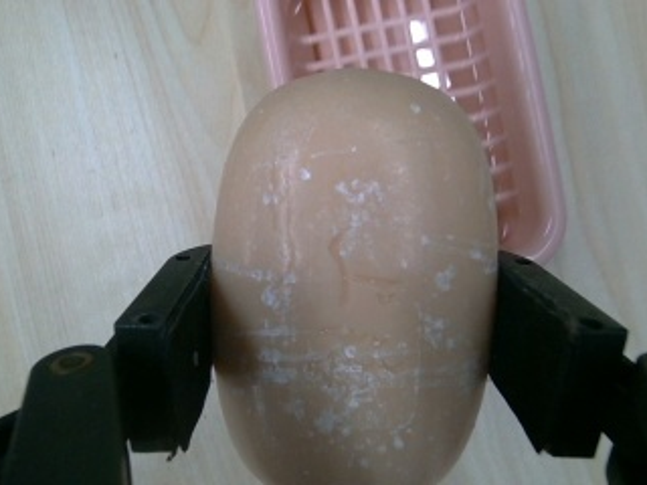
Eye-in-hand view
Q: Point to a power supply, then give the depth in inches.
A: not in frame
Q: How far away from the viewer does the spot at pixel (x=423, y=138) sit?
A: 2.9 inches
Q: Distance of the slotted grid floor at (x=399, y=51) from the lens?
A: 6.1 inches
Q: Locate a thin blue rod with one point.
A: not in this picture
